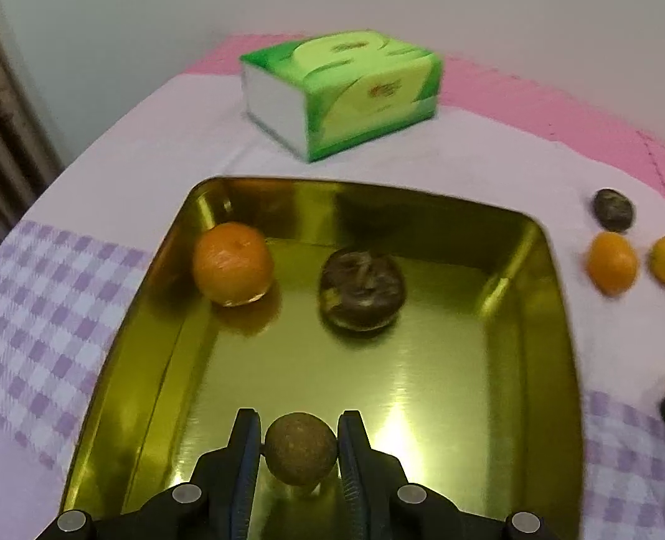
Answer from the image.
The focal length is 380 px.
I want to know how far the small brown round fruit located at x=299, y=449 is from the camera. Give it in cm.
10.3 centimetres
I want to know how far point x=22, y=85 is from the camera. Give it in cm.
64.8 centimetres
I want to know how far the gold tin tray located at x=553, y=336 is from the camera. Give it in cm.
14.4 centimetres
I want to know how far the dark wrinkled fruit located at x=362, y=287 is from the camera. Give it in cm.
17.3 centimetres
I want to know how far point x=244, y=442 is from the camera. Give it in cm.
9.1 centimetres
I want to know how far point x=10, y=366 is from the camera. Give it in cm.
16.8 centimetres
